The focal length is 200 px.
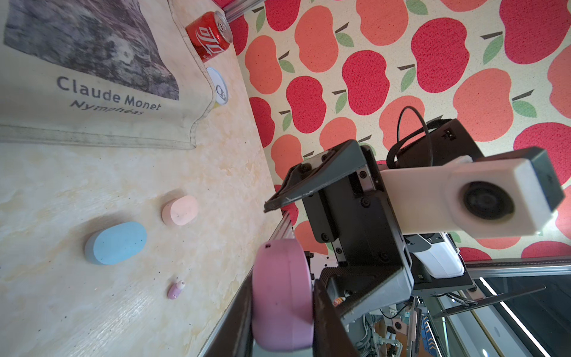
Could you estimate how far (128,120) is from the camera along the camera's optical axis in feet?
0.893

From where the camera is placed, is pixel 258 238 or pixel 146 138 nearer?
pixel 146 138

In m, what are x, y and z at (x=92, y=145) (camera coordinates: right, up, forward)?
(-0.238, 0.035, 0.251)

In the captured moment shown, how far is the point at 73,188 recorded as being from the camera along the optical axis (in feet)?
0.749

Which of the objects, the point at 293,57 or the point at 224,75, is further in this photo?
the point at 293,57

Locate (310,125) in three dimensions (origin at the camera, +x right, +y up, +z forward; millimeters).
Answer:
(107, 172, 737)

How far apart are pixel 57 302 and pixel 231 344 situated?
10.31 inches

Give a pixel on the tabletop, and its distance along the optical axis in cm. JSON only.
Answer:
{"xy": [62, 308], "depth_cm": 20.2}

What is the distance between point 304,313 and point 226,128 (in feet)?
1.694

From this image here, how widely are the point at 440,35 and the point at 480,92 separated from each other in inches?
7.54

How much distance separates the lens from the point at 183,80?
317 mm

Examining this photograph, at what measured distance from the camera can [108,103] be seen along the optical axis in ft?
0.731

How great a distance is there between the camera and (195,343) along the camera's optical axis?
33.0cm

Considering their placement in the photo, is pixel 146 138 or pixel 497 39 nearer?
pixel 146 138

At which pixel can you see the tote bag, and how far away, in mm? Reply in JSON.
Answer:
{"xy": [92, 129], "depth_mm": 246}

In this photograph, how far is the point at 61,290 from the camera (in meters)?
0.204

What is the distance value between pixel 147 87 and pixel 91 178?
0.125m

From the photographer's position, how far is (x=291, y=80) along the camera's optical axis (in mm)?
725

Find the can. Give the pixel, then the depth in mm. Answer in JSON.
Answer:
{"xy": [210, 33], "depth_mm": 382}

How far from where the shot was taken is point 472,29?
0.553 meters
